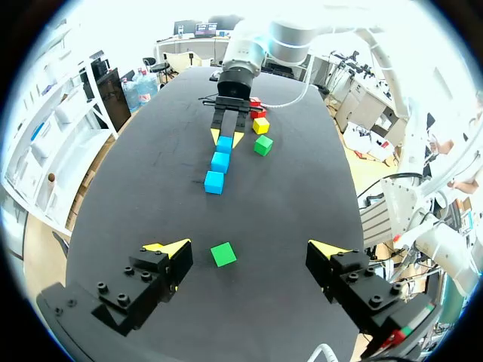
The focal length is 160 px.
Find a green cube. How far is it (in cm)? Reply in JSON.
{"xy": [223, 254], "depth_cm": 21.9}
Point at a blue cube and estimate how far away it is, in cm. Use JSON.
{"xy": [213, 181], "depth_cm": 27.9}
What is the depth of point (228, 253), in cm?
22.0
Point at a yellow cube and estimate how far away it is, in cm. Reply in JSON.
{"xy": [260, 124], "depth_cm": 37.7}
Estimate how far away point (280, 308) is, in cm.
20.5
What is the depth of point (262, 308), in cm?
20.2
